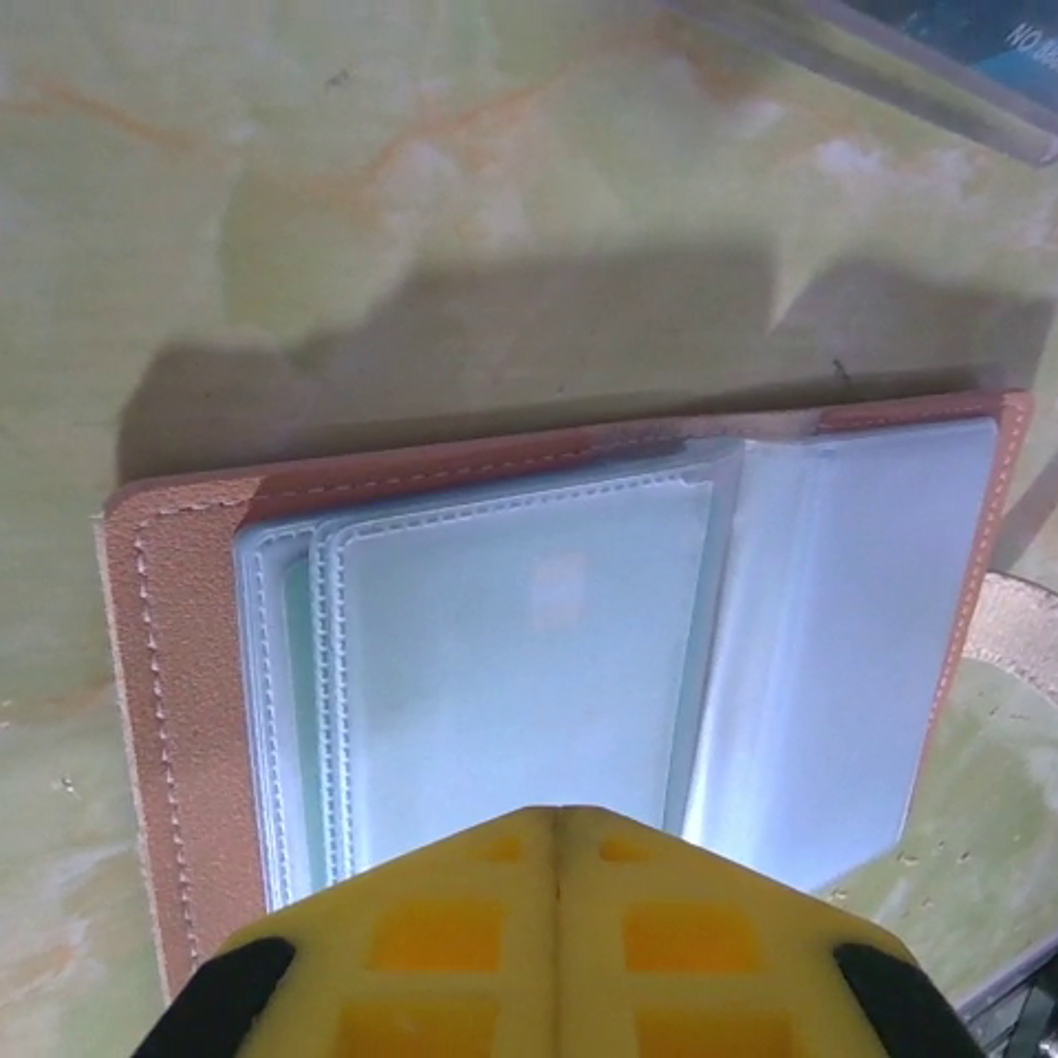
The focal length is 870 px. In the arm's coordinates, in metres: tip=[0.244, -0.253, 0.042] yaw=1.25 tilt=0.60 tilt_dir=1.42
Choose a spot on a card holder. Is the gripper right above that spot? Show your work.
Card holder: pixel (505, 638)
Spot straight below the gripper: (476, 711)
Offset right in the image: about 0.004 m
Offset up in the image: about 0.009 m
Image right, in the arm's axes = (cos(yaw), sin(yaw)) = (cos(1.25), sin(1.25)) = (0.315, 0.949)
Image up, in the arm's axes = (-sin(yaw), cos(yaw)) = (-0.949, 0.315)
Move = offset right * image right + offset up * image up = 0.004 * (0.315, 0.949) + 0.009 * (-0.949, 0.315) = (-0.007, 0.007) m
Goal = tip + move = (0.244, -0.253) + (-0.007, 0.007) = (0.237, -0.246) m
Length of the move = sqrt((-0.007)^2 + 0.007^2) = 0.010 m
Lined up (within 0.02 m)? 0.010 < 0.02, so yes
